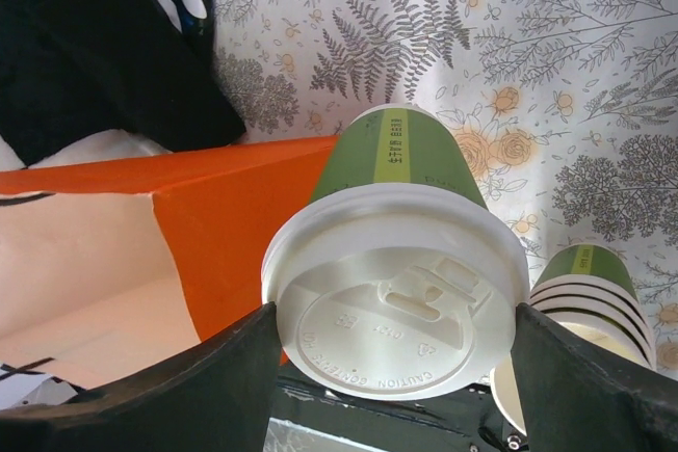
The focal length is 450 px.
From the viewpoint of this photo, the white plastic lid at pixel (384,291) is 13 cm away.
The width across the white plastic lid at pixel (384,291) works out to 8 cm.
